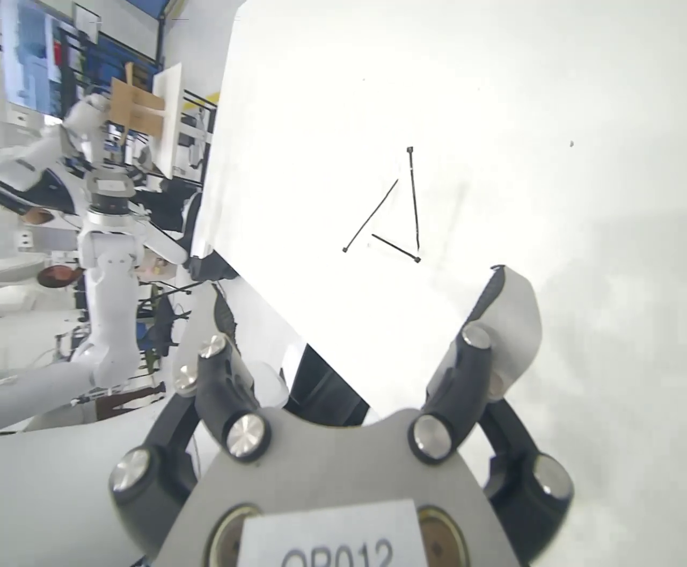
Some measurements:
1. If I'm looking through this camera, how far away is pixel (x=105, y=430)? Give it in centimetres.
about 38.4 cm
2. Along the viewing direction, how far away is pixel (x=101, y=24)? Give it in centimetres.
about 327.0 cm
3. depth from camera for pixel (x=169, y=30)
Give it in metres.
about 3.502 m
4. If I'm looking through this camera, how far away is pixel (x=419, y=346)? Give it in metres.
about 0.240 m
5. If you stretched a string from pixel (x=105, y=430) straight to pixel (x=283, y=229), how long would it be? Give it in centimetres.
about 44.1 cm
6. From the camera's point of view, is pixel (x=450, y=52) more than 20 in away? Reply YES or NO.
NO
